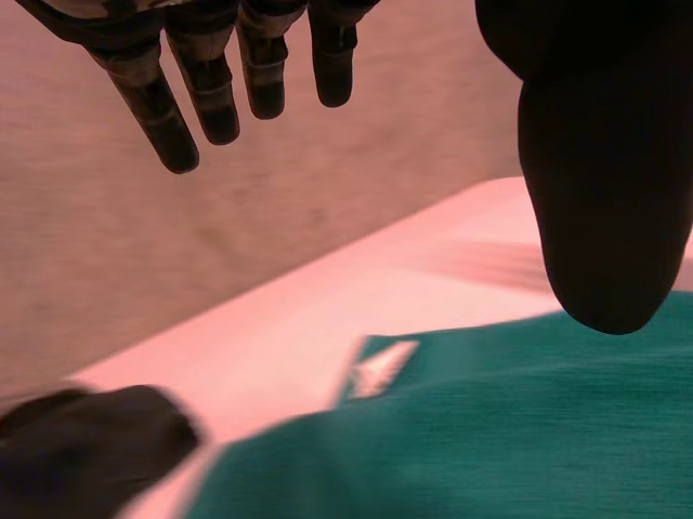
Input: closer one? pixel (56, 111) / pixel (248, 428)
Output: pixel (248, 428)
Input: quick q: the tag at pixel (379, 368) under 20cm from the cam?
Output: no
Input: depth from camera for pixel (358, 98)
Report lengths in centimeters.
Output: 76.0
Input: i need the depth for pixel (429, 55)
Report lengths in centimeters.
Output: 83.0
